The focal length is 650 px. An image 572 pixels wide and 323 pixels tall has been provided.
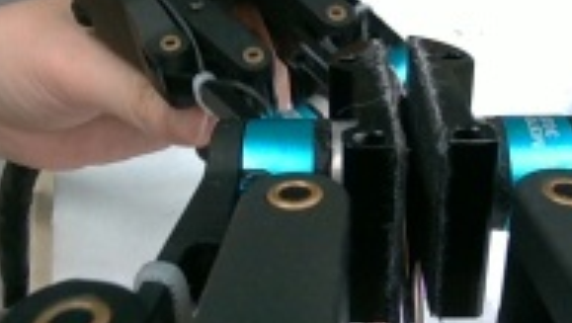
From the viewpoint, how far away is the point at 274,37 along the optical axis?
0.203 m

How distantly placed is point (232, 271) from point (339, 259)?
0.40 inches

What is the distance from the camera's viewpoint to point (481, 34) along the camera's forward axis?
0.442 meters

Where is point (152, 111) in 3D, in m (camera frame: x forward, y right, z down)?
(0.194, -0.039, -0.015)

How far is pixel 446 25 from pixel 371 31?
289 millimetres

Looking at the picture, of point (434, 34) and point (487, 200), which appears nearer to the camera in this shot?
point (487, 200)

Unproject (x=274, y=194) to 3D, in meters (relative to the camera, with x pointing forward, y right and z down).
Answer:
(0.073, -0.001, 0.004)

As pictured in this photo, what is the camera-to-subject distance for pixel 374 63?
0.108 m

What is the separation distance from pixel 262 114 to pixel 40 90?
9.7 cm

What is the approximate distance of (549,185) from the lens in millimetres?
73

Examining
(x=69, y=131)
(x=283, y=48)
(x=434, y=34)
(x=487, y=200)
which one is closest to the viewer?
(x=487, y=200)

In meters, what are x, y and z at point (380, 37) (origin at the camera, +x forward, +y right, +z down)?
(0.187, 0.028, -0.037)

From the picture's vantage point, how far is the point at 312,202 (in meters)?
0.071

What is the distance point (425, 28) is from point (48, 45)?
30.2cm

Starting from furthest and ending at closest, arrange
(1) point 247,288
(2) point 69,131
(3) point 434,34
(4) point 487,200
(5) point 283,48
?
(3) point 434,34
(2) point 69,131
(5) point 283,48
(4) point 487,200
(1) point 247,288

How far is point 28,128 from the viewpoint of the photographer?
0.813ft

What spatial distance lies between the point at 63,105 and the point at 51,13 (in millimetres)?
31

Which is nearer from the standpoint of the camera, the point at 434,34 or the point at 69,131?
the point at 69,131

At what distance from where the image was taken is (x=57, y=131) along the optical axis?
0.250 metres

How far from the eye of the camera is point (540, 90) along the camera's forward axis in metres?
0.387

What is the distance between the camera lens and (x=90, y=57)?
0.209m

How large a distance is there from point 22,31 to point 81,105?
0.034 m

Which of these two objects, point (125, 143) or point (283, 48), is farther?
point (125, 143)
